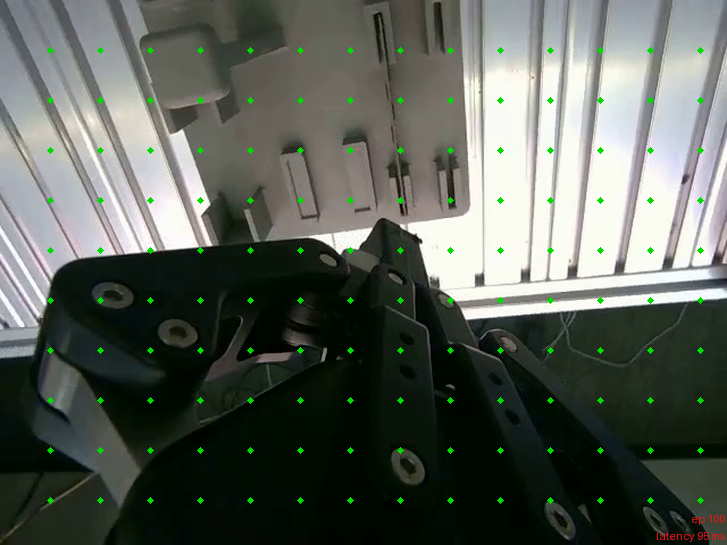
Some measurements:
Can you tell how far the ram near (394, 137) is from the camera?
Estimated at 327 millimetres.
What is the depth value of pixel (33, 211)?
Approximately 384 millimetres.
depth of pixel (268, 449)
Somewhere near 67 millimetres.
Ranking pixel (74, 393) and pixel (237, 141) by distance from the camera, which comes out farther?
Probably pixel (237, 141).
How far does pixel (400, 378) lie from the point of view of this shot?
About 83 millimetres.
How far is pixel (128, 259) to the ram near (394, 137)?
Estimated: 270 millimetres.
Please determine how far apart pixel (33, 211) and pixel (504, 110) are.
That's roughly 397 millimetres.
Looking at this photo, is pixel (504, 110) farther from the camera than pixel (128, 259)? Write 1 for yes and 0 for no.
1
